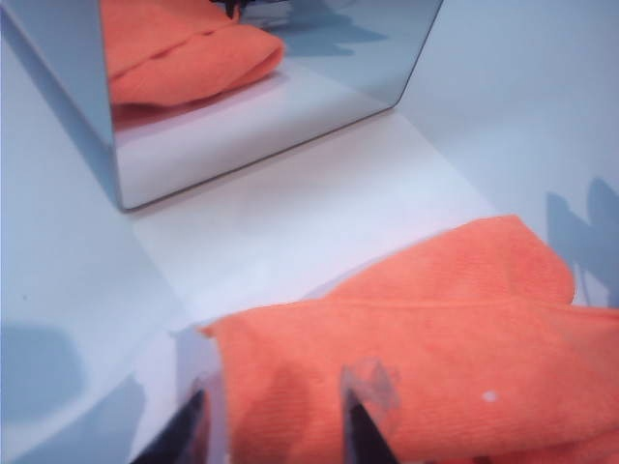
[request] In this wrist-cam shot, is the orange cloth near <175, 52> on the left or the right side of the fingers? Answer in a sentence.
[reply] The orange cloth near <175, 52> is positioned to the gripper's left.
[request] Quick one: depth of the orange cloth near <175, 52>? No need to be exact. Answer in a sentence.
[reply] The orange cloth near <175, 52> is at a depth of 14 centimetres.
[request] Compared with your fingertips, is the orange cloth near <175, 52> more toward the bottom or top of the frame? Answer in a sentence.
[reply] The orange cloth near <175, 52> is closer to the top edge than the fingertips.
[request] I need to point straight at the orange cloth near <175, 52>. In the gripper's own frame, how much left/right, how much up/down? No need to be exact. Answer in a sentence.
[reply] The alignment correction needed for the orange cloth near <175, 52> in the gripper's own frame is 4 centimetres left and 6 centimetres up.
